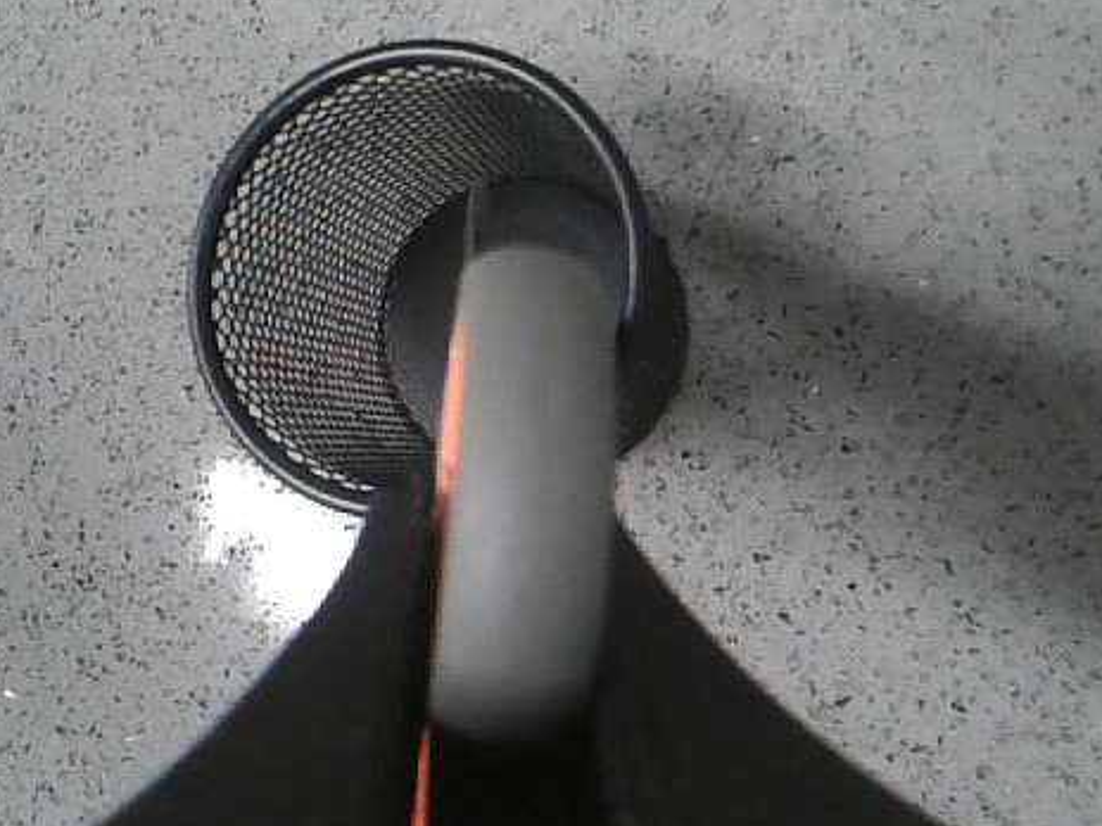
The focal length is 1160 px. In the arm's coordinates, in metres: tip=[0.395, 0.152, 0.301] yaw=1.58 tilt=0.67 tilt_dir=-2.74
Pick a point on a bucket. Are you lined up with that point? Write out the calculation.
Bucket: pixel (305, 288)
Going straight down, the gripper lands at: (709, 561)
Gap right in the image ~ -0.077 m
Gap up in the image ~ 0.061 m
Image right, in the arm's axes = (cos(yaw), sin(yaw)) = (cos(1.58), sin(1.58)) = (-0.009, 1.000)
Image up, in the arm's axes = (-sin(yaw), cos(yaw)) = (-1.000, -0.009)
Move = gap right * image right + gap up * image up = -0.077 * (-0.009, 1.000) + 0.061 * (-1.000, -0.009) = (-0.060, -0.078) m
New position = tip + move = (0.395, 0.152) + (-0.060, -0.078) = (0.335, 0.074) m
Length of the move = sqrt((-0.060)**2 + (-0.078)**2) = 0.098 m
Lined up (within 0.02 m)? 0.098 >= 0.02, so no
